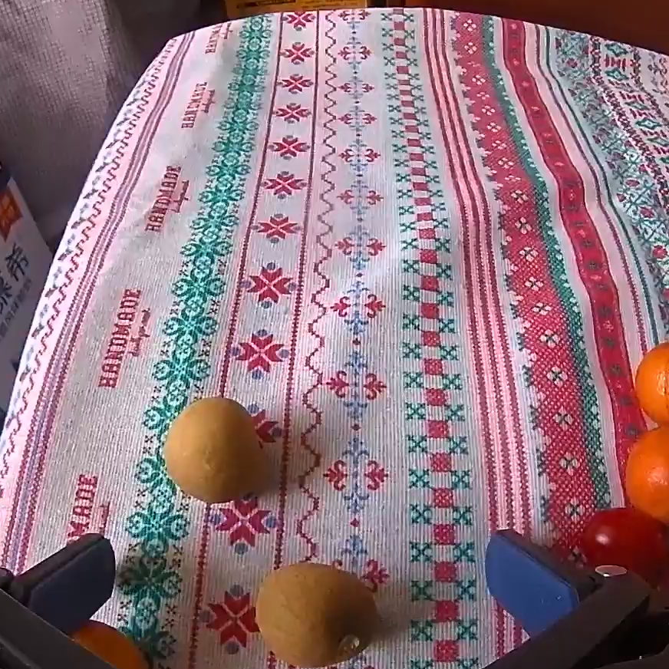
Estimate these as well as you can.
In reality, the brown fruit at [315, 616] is 3 cm wide.
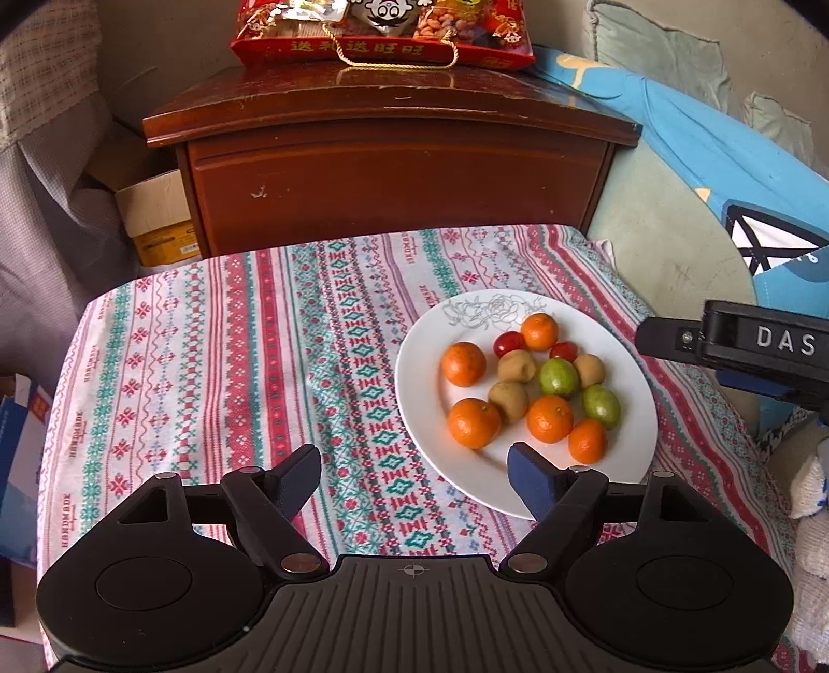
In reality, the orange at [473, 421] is 3 cm wide.
